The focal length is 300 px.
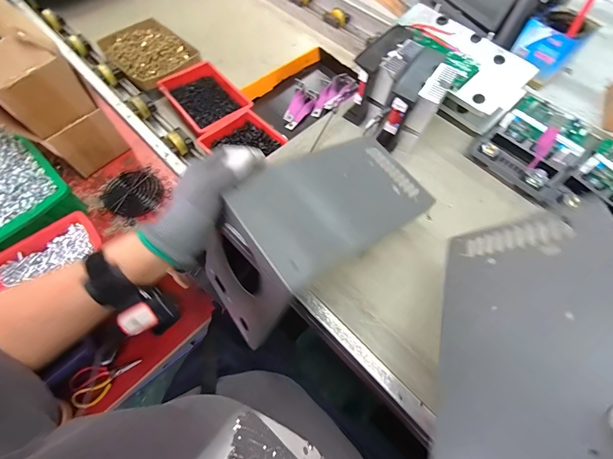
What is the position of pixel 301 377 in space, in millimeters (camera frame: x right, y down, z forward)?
(-18, 521, 1070)

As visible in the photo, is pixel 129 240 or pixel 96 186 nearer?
pixel 129 240

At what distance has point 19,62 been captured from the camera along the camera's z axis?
0.40m

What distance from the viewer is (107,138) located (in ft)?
1.74

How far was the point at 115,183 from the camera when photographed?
524 millimetres

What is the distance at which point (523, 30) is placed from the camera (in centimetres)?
60.4

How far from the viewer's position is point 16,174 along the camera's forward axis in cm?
45.3

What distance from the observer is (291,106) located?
2.258 ft

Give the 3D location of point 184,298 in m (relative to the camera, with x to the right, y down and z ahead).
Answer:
(-0.329, 0.186, 0.818)

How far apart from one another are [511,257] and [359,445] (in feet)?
2.57

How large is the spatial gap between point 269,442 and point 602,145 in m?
0.71

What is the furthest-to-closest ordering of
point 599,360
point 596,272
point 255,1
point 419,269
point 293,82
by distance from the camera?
point 255,1
point 293,82
point 419,269
point 596,272
point 599,360

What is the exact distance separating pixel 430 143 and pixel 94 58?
81.5 centimetres

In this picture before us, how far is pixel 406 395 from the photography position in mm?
381

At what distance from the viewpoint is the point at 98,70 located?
68.5cm

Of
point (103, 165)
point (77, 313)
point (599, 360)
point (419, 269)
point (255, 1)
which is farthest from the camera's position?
point (255, 1)

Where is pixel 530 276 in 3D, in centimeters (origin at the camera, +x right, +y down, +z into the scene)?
(21.7, 4.5, 29.4)

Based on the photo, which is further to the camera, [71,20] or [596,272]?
[71,20]

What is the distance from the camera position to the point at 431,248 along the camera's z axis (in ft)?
1.63

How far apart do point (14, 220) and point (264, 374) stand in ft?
1.40

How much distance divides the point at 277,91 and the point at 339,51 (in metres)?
0.23

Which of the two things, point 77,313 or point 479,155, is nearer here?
point 77,313

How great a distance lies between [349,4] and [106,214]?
795 millimetres
